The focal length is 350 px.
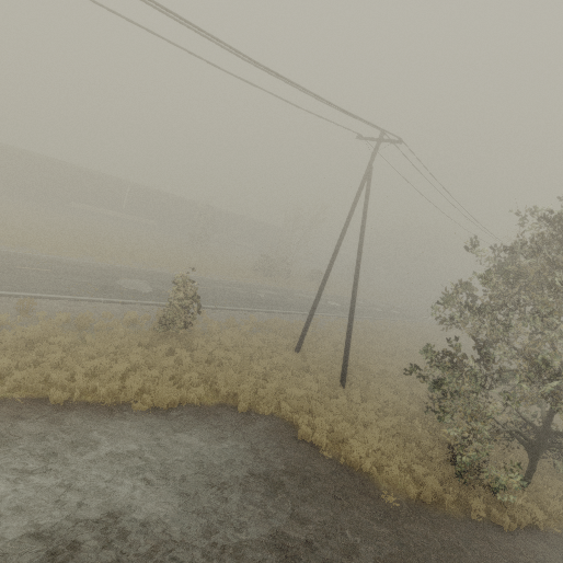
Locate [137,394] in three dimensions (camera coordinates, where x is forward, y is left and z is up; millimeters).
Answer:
(11955, 4747, -3748)

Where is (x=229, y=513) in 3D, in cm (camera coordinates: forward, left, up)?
(863, 123, -553)

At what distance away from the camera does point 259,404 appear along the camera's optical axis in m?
13.5

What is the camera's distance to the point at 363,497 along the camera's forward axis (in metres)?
10.4

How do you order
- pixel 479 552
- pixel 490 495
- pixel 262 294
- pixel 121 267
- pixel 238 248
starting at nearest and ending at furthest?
pixel 479 552, pixel 490 495, pixel 121 267, pixel 262 294, pixel 238 248

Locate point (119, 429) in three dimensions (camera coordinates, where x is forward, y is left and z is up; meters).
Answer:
(10.26, 4.54, -4.19)

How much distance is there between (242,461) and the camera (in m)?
10.4

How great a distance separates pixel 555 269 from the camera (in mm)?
9417

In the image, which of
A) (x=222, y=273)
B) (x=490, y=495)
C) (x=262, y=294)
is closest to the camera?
(x=490, y=495)

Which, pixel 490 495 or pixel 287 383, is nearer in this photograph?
pixel 490 495

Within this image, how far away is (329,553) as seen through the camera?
8.31 meters

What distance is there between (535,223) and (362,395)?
10123mm

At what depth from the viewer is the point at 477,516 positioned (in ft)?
36.2

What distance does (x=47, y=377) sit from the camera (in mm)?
11297

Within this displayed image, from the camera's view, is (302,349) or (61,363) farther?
(302,349)

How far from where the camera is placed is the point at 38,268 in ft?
63.4

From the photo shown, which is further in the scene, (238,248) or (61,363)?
(238,248)

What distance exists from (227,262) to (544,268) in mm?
33138
